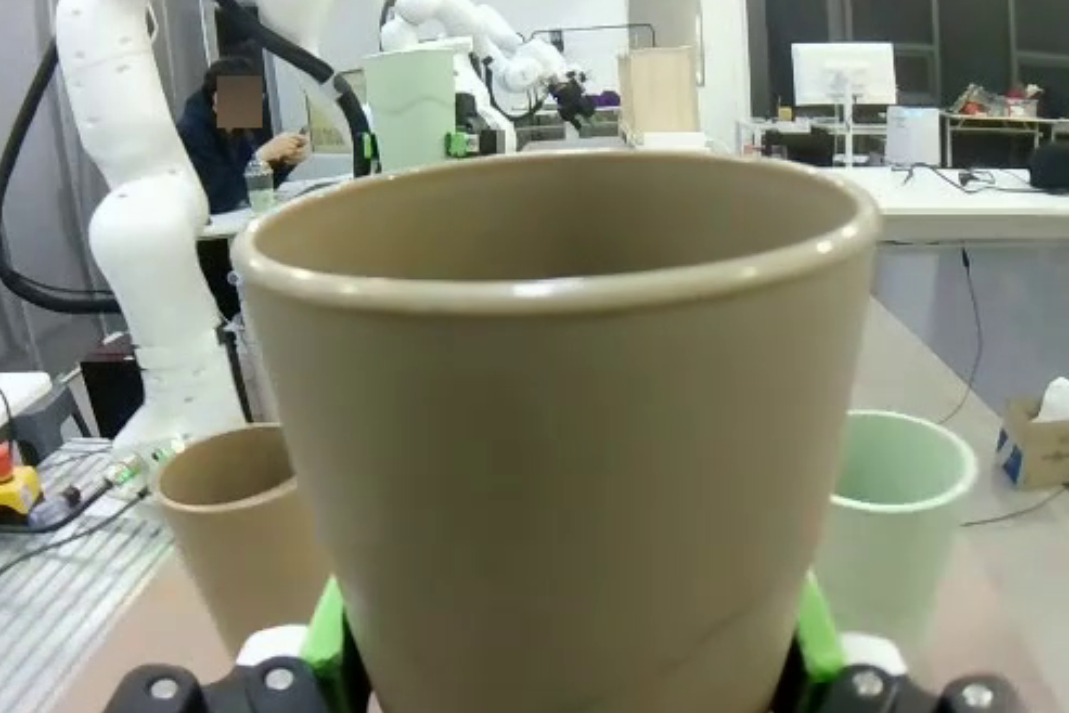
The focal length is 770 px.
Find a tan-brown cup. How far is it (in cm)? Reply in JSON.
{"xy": [558, 371], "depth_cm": 5.9}
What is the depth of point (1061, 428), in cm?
190.4
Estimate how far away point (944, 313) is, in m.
3.484
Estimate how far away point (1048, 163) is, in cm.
169.4
